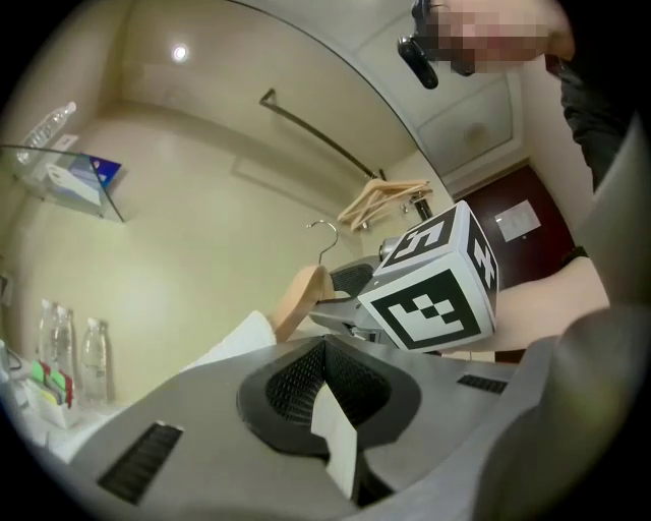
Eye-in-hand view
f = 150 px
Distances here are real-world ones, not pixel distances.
Operator: Next, the distance between pixel <240, 208> and pixel <190, 311>.
Robot: ~389 millimeters.
Operator: Say which is nearer to the lens: pixel <323, 251> or pixel <240, 208>.
Robot: Pixel <240, 208>.
Operator: Can you tell me which is farther away, pixel <184, 311> or pixel <227, 154>?
Robot: Pixel <227, 154>.
Operator: Between pixel <205, 228> and pixel <388, 157>, what's closest to the camera?
Robot: Pixel <205, 228>.
Operator: Please determine how far apart pixel <323, 251> and pixel <227, 154> are.
Robot: ~636 millimeters.
